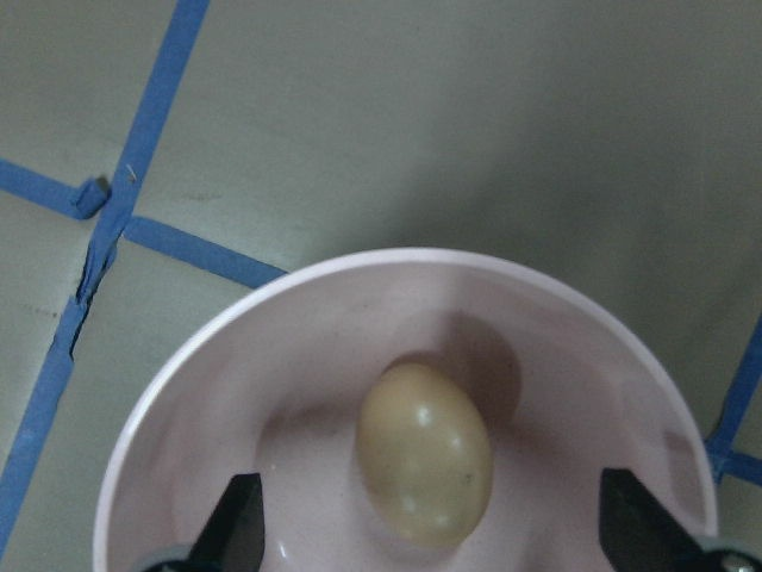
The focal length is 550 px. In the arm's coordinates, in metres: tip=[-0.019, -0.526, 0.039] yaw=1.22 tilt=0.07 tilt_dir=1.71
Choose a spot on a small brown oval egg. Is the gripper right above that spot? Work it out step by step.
Small brown oval egg: pixel (422, 455)
Spot straight below the gripper: (424, 478)
Error right in the image ≈ 0.000 m
Error up in the image ≈ 0.006 m
Image right, in the arm's axes = (cos(yaw), sin(yaw)) = (cos(1.22), sin(1.22)) = (0.344, 0.939)
Image up, in the arm's axes = (-sin(yaw), cos(yaw)) = (-0.939, 0.344)
Move = error right · image right + error up · image up = 0.000 · (0.344, 0.939) + 0.006 · (-0.939, 0.344) = (-0.006, 0.002) m
New position = tip + move = (-0.019, -0.526) + (-0.006, 0.002) = (-0.025, -0.524) m
Distance to move = √((-0.006)² + 0.002²) = 0.006 m
Lined up (within 0.02 m)? 0.006 < 0.02, so yes
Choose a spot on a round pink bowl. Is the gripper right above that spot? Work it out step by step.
Round pink bowl: pixel (298, 358)
Spot straight below the gripper: (424, 478)
Error right in the image ≈ -0.039 m
Error up in the image ≈ 0.033 m
Image right, in the arm's axes = (cos(yaw), sin(yaw)) = (cos(1.22), sin(1.22)) = (0.344, 0.939)
Image up, in the arm's axes = (-sin(yaw), cos(yaw)) = (-0.939, 0.344)
Move = error right · image right + error up · image up = -0.039 · (0.344, 0.939) + 0.033 · (-0.939, 0.344) = (-0.044, -0.025) m
New position = tip + move = (-0.019, -0.526) + (-0.044, -0.025) = (-0.063, -0.551) m
Distance to move = √((-0.044)² + (-0.025)²) = 0.051 m
Lined up (within 0.02 m)? 0.051 ≥ 0.02, so no
